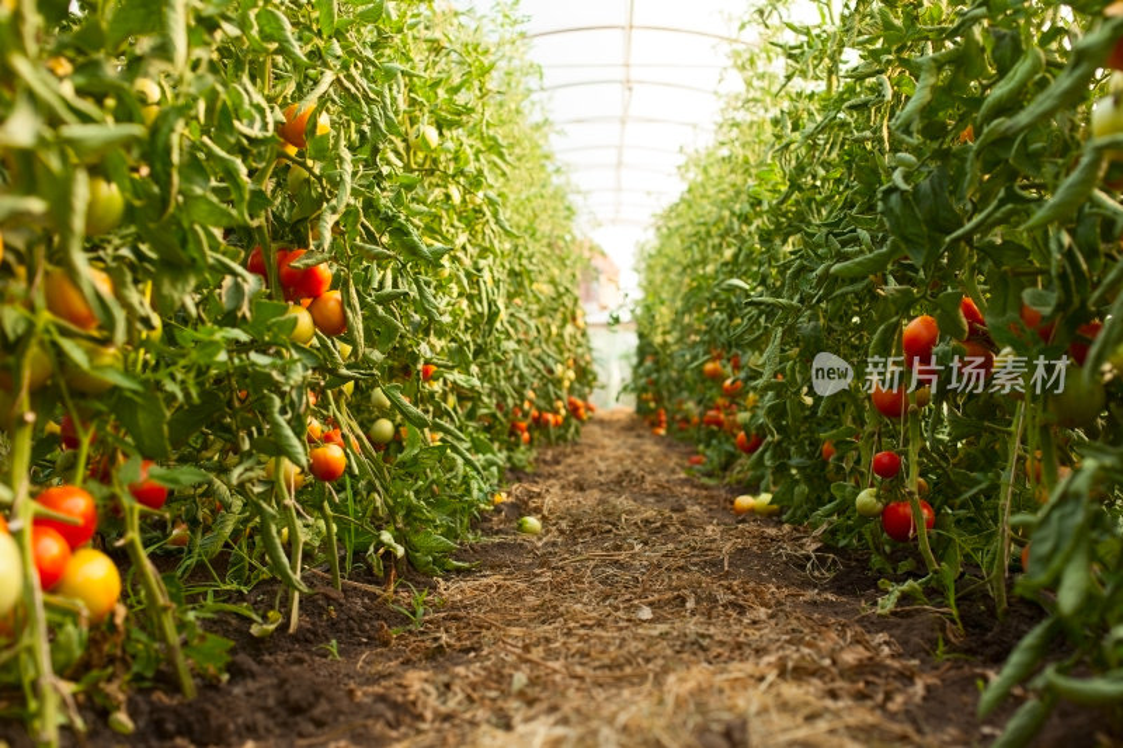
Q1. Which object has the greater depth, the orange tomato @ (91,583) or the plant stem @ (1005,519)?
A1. the plant stem

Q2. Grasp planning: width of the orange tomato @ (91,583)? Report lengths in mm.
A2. 68 mm

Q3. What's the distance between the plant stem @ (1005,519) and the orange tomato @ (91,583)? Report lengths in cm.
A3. 100.3 cm

